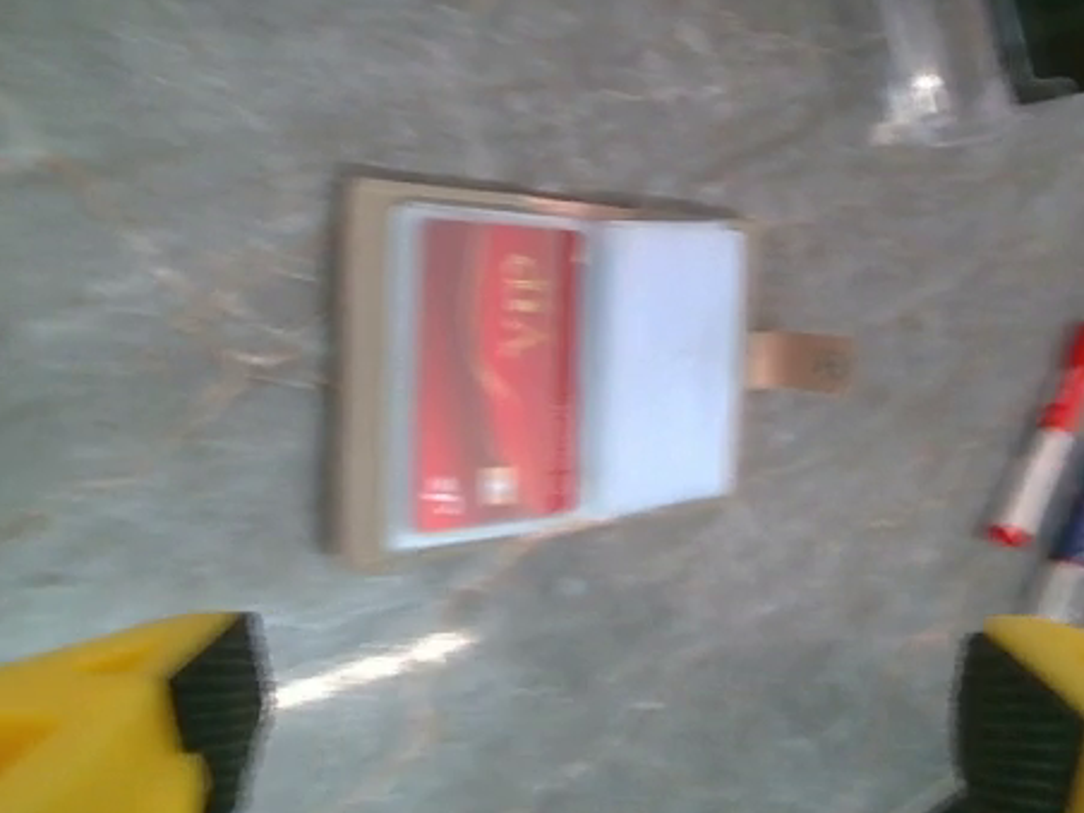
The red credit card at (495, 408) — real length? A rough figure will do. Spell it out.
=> Nine centimetres.
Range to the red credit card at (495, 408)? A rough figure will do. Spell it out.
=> Twenty-seven centimetres.
